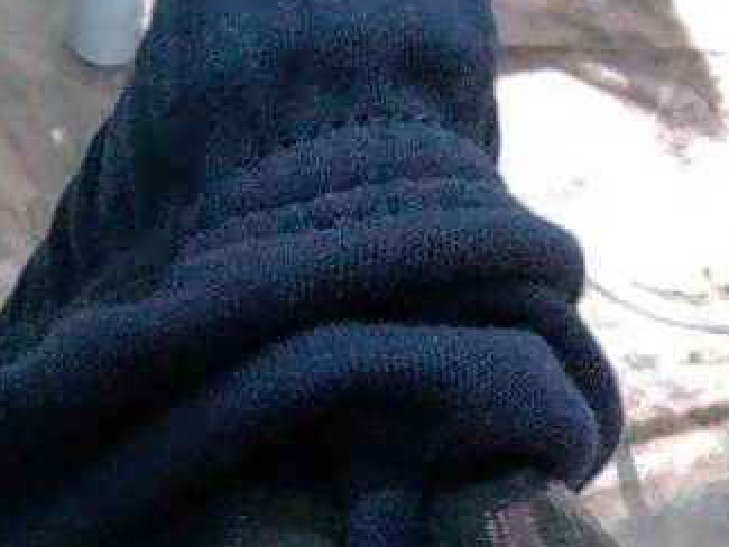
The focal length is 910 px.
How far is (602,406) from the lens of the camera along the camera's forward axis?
8.9cm

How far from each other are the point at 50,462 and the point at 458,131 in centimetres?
5.2

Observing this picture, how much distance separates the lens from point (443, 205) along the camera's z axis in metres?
0.08

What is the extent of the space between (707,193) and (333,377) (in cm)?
117.1

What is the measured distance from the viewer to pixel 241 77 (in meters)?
0.09

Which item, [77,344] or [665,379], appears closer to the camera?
[77,344]

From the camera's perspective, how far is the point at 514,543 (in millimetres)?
64

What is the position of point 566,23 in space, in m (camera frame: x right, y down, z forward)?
(0.254, -0.317, 1.212)

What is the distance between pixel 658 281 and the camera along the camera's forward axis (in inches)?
42.17

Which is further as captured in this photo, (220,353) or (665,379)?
(665,379)

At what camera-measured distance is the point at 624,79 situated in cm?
119.9

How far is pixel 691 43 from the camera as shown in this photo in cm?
127.5

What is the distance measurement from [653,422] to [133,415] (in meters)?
0.99

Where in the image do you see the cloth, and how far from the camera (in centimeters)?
(279, 362), 6.8 centimeters

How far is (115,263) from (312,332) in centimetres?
4.1

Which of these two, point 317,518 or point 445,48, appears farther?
point 445,48

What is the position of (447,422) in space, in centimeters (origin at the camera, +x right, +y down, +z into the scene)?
(0.6, 1.1, 6.9)

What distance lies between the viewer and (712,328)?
0.87 meters
